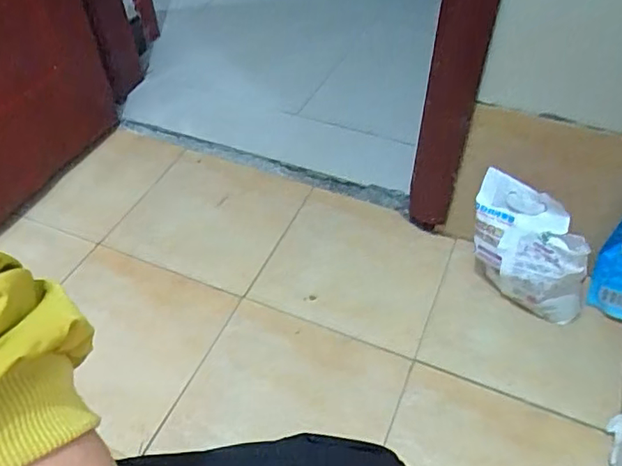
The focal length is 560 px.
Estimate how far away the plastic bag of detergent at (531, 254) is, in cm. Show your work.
Opposite edges: (488, 167), (567, 323)
Actual size ~ 27.6 cm
Size in the image = sqrt((567 - 488)**2 + (323 - 167)**2) = 175 px
Depth = focal length * actual size / size in the image = 560 * 27.6 / 175 = 88.3 cm
